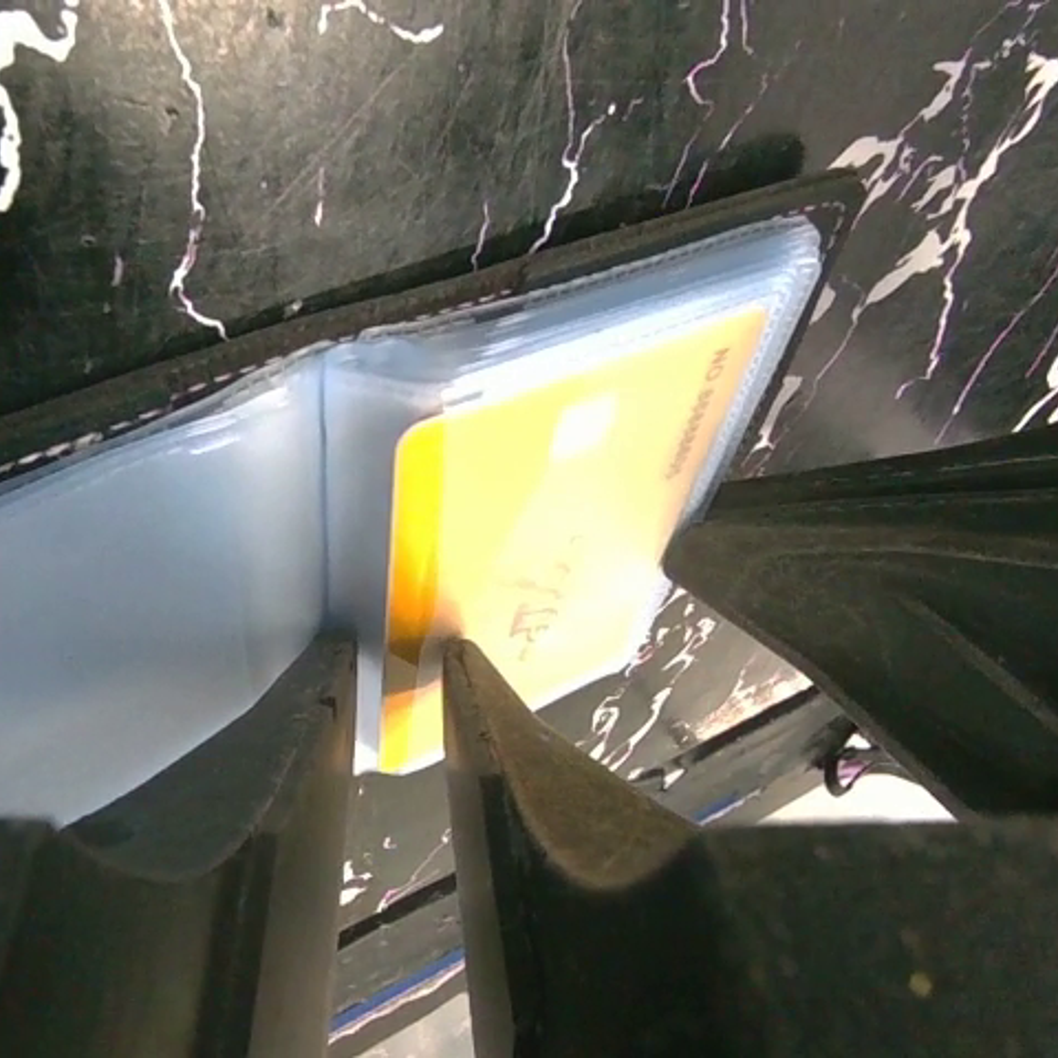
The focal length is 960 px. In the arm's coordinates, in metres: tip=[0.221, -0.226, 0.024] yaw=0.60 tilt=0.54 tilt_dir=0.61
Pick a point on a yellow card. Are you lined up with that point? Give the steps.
Yellow card: at (549, 530)
Going straight down, the gripper lands at: (392, 651)
Error right in the image ≈ 0.025 m
Error up in the image ≈ 0.019 m
Image right, in the arm's axes = (cos(yaw), sin(yaw)) = (cos(0.60), sin(0.60)) = (0.825, 0.565)
Image up, in the arm's axes = (-sin(yaw), cos(yaw)) = (-0.565, 0.825)
Move = error right * image right + error up * image up = 0.025 * (0.825, 0.565) + 0.019 * (-0.565, 0.825) = (0.010, 0.030) m
Target = tip + move = (0.221, -0.226) + (0.010, 0.030) = (0.231, -0.196) m
Distance to move = sqrt(0.010^2 + 0.030^2) = 0.032 m
Lined up (within 0.02 m)? 0.032 >= 0.02, so no
